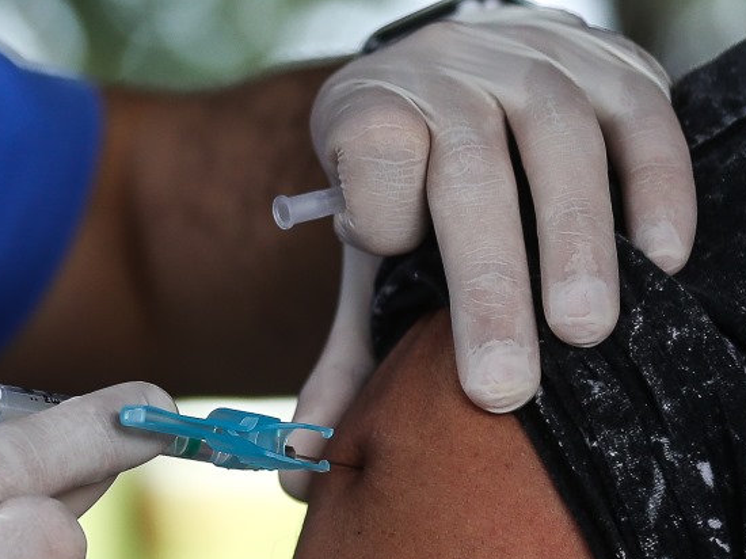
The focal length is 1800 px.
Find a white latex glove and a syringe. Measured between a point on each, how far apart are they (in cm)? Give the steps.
White latex glove: pixel (468, 190), depth ≈ 43.1 cm
Syringe: pixel (187, 430), depth ≈ 40.5 cm
Difference in the image plane ≈ 8.8 cm
Depth difference = 43.1 - 40.5 = 2.6 cm
Total distance = sqrt(difference in the image plane^2 + depth difference^2) = sqrt(8.8^2 + 2.6^2) = 9.2 cm
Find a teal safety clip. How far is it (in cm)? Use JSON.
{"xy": [227, 437], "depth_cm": 40.4}
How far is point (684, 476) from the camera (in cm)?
39.6
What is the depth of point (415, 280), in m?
0.45
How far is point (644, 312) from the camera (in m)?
0.41
